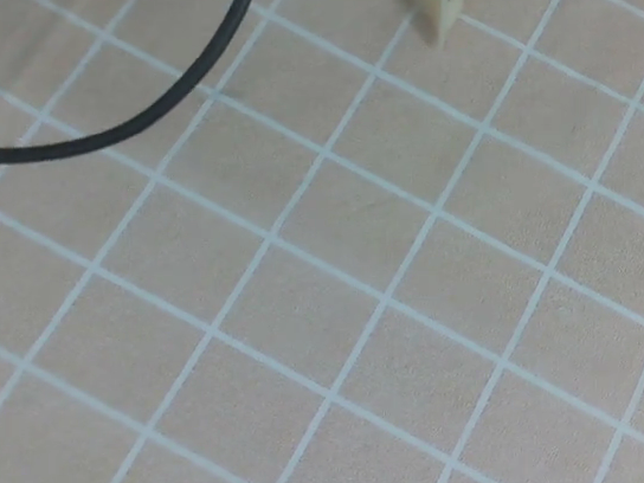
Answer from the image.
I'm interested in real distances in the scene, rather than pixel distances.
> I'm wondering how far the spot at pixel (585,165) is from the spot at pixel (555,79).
0.039m.
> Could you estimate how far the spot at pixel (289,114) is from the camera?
0.420m.
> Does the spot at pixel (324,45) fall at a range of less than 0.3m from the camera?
No.
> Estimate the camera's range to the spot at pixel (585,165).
0.414m.
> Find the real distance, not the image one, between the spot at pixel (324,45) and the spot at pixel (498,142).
0.080m.
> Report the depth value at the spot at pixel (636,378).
0.388m.
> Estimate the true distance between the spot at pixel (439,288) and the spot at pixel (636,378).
0.080m.
